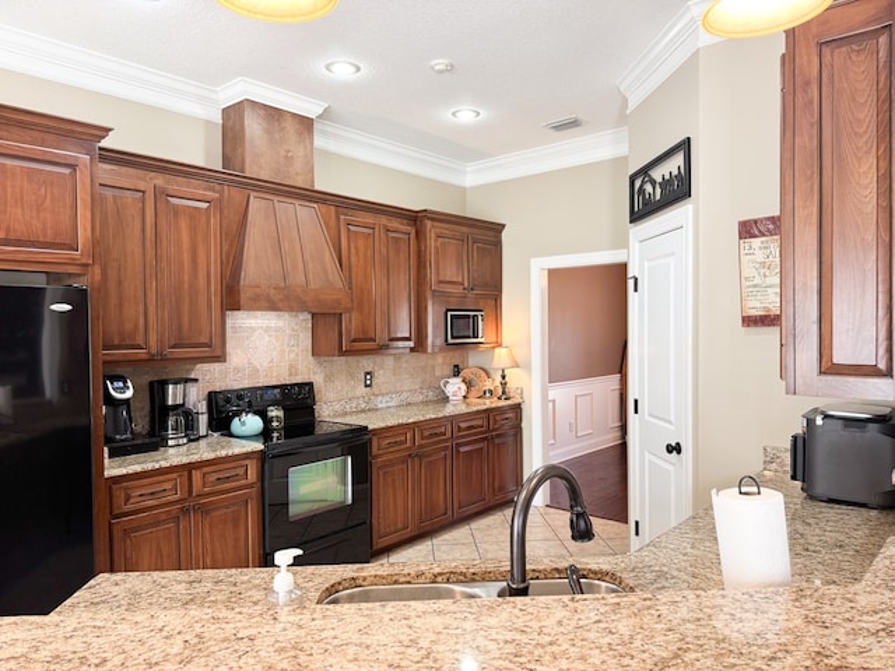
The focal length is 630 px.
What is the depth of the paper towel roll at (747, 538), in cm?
122.1
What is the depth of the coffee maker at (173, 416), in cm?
343.9
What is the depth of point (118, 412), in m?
3.164
